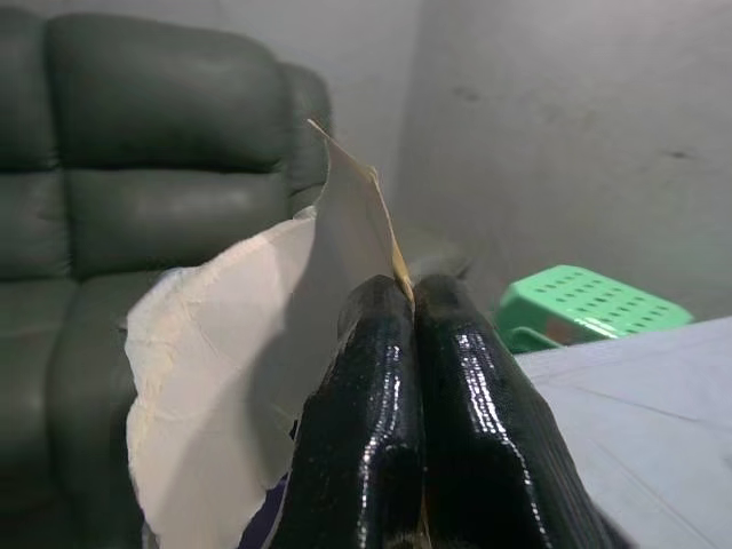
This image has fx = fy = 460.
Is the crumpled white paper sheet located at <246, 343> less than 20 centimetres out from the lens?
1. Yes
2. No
1. Yes
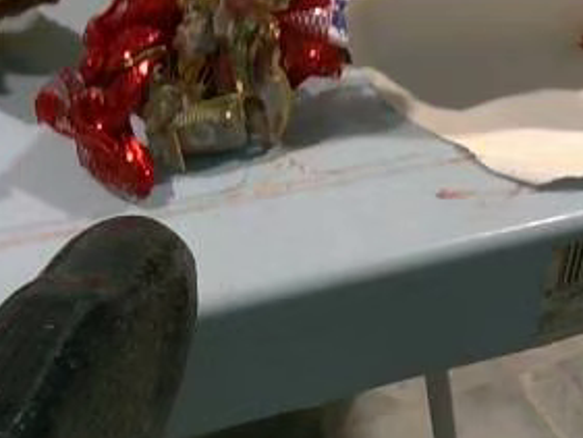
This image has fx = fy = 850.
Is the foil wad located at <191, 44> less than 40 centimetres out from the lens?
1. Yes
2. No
1. Yes
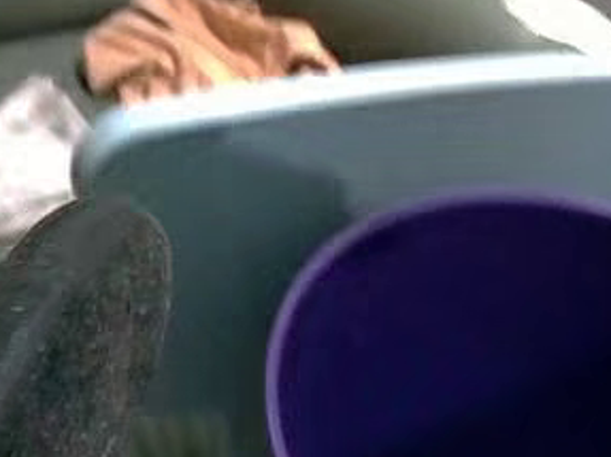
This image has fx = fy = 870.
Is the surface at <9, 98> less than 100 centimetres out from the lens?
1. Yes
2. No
1. Yes
